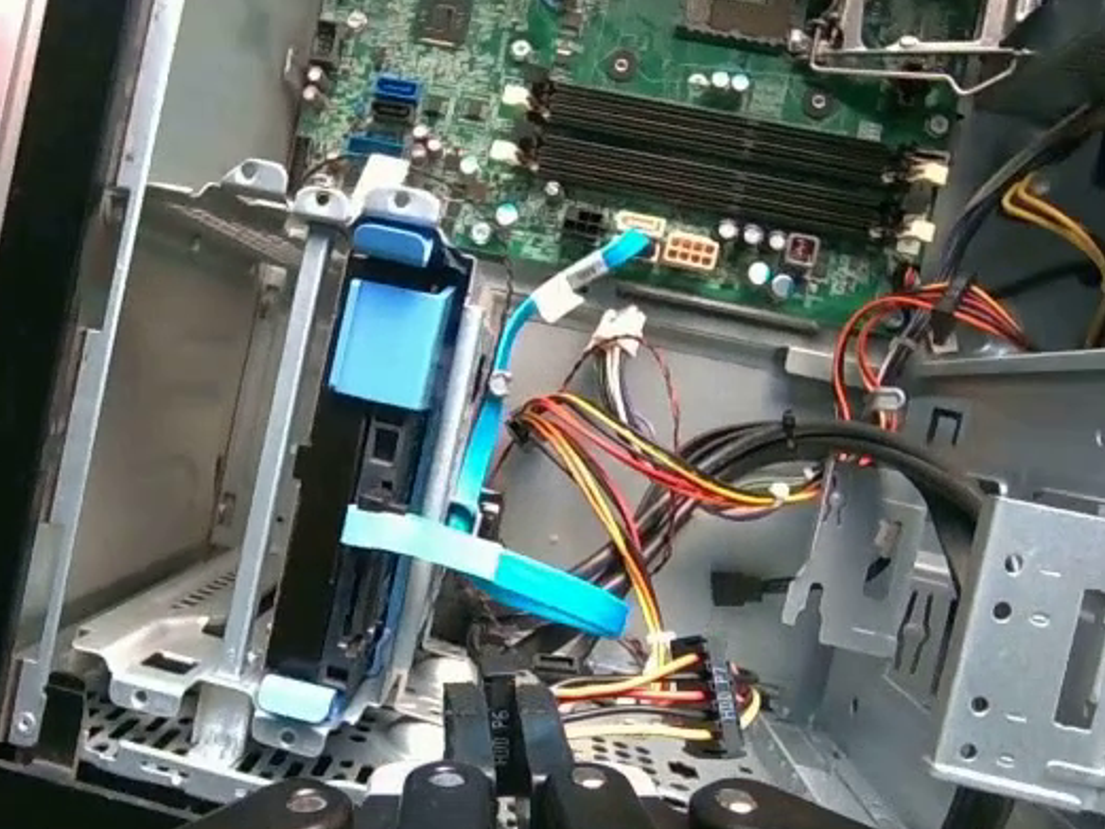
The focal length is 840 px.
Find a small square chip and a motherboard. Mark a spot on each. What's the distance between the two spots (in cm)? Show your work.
Small square chip: pixel (444, 13), depth: about 32.6 cm
Motherboard: pixel (571, 47), depth: about 32.3 cm
Offset in the image plane: about 5.1 cm
Depth offset = 32.6 - 32.3 = 0.3 cm
Total distance = sqrt(offset in the image plane^2 + depth offset^2) = sqrt(5.1^2 + 0.3^2) = 5.1 cm
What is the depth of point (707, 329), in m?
0.330
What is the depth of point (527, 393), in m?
0.338
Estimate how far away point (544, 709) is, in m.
0.140
